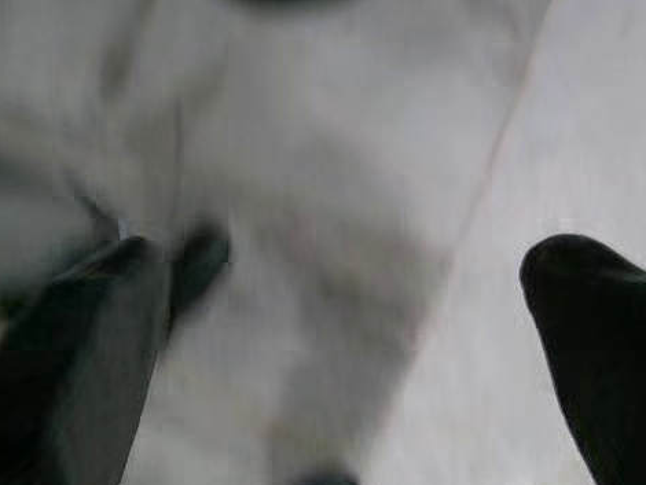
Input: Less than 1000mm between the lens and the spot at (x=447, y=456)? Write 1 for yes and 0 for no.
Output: 1
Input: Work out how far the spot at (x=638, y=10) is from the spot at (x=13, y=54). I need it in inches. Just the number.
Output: 33.5
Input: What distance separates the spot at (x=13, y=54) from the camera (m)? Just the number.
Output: 0.820
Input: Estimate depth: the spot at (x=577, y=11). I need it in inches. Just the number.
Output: 26.3
